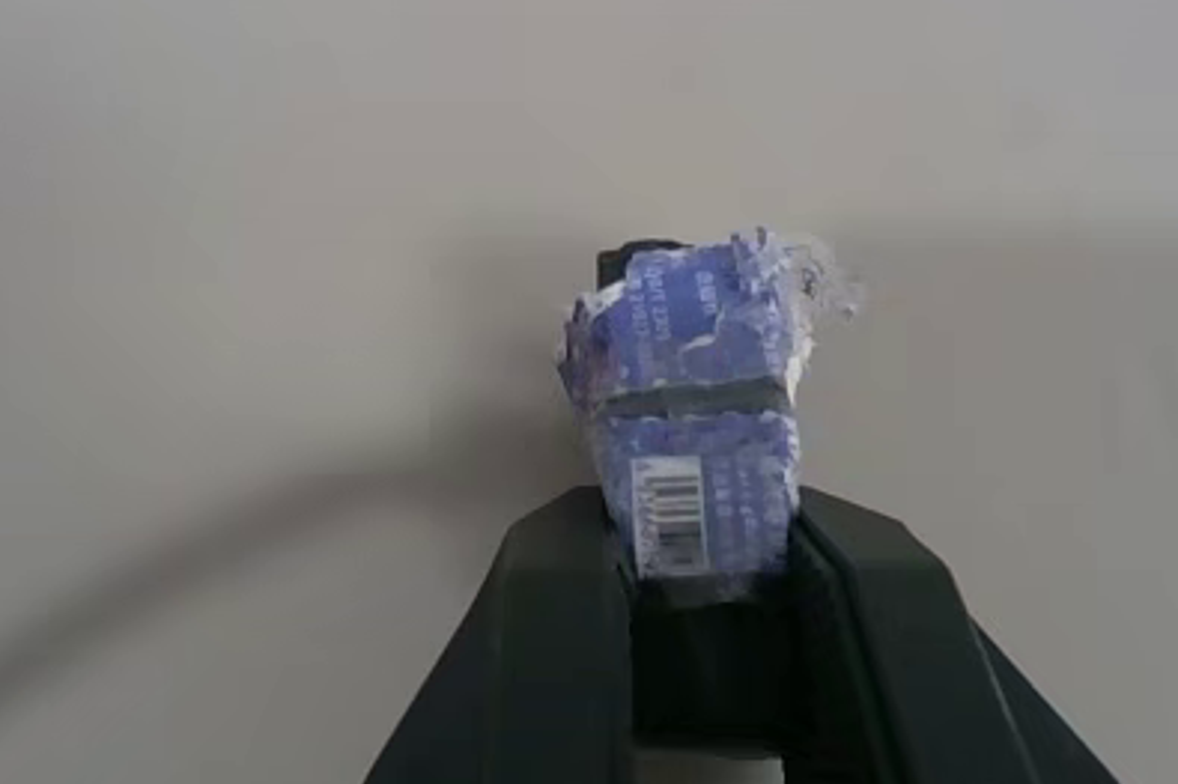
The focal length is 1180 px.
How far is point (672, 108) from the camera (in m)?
0.12
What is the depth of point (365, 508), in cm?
10.4
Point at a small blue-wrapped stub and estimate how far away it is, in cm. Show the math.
Location: (684, 359)
Opposite edges: (640, 573), (731, 239)
Apparent size = sqrt((731 - 640)**2 + (573 - 239)**2) = 346 px
Physical size ~ 2.7 cm
Distance = focal length * physical size / apparent size = 1180 * 2.7 / 346 = 9.2 cm
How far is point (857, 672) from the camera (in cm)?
7.0
